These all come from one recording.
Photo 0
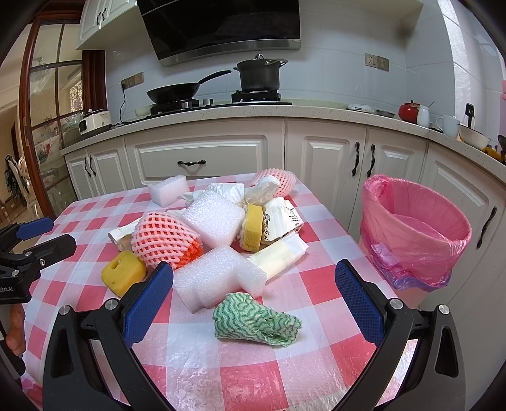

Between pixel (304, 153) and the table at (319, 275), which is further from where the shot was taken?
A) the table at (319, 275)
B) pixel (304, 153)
B)
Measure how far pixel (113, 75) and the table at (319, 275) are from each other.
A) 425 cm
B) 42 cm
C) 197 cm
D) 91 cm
C)
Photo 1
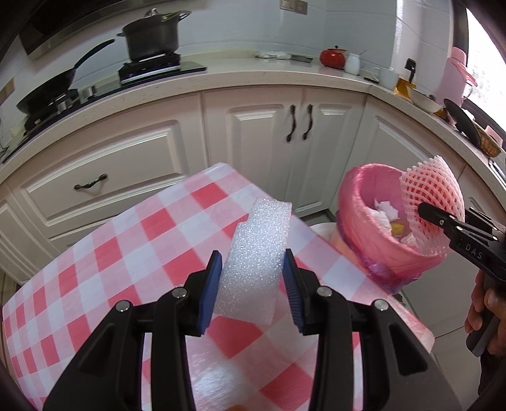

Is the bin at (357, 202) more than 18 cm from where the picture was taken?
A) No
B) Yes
B)
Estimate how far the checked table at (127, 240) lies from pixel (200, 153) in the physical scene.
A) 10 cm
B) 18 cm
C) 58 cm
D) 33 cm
D)
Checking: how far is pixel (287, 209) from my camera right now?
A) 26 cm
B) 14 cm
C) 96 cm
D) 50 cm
B)
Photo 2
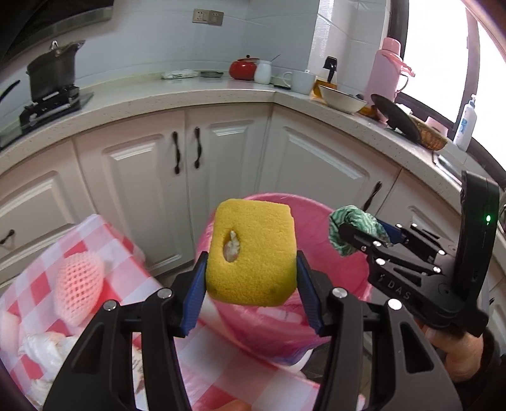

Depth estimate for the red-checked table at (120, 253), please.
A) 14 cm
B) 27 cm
B)
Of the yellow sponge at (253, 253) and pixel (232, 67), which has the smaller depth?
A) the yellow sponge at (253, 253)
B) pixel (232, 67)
A)
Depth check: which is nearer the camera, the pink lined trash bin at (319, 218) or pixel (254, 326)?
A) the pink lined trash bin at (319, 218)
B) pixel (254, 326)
B)
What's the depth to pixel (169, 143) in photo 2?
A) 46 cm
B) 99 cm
A)
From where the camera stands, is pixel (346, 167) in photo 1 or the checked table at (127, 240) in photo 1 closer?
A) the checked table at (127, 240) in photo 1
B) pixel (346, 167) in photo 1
A)
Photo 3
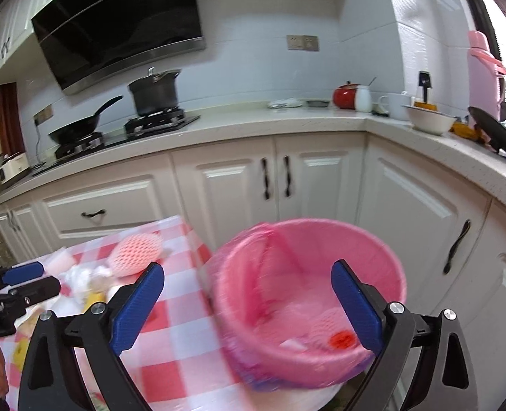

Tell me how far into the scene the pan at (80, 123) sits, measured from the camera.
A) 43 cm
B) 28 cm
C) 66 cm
C)
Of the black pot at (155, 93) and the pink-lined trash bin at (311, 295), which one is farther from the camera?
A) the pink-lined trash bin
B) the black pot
B)
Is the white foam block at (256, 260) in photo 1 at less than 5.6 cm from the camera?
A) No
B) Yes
A)
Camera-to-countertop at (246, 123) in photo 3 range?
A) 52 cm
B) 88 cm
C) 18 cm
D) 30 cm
A)
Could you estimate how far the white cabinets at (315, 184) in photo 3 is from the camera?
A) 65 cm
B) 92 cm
A)
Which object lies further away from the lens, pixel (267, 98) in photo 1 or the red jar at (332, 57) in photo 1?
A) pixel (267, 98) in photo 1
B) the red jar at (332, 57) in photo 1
B)
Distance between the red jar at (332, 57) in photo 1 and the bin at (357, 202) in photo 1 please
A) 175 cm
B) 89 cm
B)
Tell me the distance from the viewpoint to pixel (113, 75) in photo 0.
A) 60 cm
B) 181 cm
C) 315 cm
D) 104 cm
D)
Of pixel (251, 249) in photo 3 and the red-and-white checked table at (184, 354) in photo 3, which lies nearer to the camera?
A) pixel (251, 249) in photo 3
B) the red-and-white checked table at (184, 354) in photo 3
B)
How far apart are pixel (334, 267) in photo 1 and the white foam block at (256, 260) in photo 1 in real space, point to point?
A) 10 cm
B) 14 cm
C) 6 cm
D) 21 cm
D)
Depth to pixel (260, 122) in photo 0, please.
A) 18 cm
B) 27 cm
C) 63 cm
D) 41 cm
C)
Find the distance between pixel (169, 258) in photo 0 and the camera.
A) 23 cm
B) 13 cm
A)
